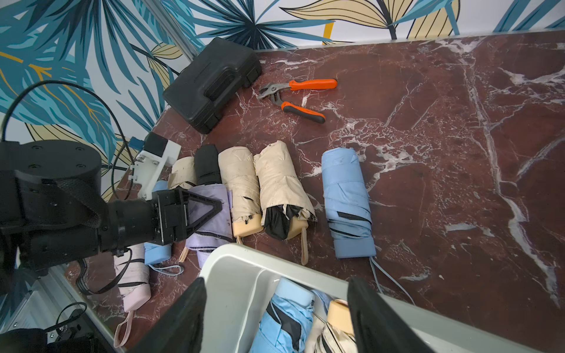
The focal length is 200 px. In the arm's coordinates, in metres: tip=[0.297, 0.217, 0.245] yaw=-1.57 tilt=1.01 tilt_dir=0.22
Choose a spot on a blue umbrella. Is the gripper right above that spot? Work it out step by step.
Blue umbrella: at (285, 320)
Going straight down, the gripper lands at: (311, 289)
Offset right in the picture ≈ -0.054 m
Offset up in the picture ≈ -0.030 m
Picture right, in the arm's axes = (cos(yaw), sin(yaw)) = (cos(-1.57), sin(-1.57)) = (0.001, -1.000)
Picture up, in the arm's axes = (-sin(yaw), cos(yaw)) = (1.000, 0.001)
Move = offset right * picture right + offset up * picture up = -0.054 * (0.001, -1.000) + (-0.030) * (1.000, 0.001) = (-0.030, 0.054) m
New position = tip + move = (0.297, 0.217) + (-0.030, 0.054) = (0.267, 0.271) m
Distance to move = sqrt((-0.030)^2 + 0.054^2) = 0.062 m
Lined up (within 0.02 m)? 0.062 >= 0.02, so no
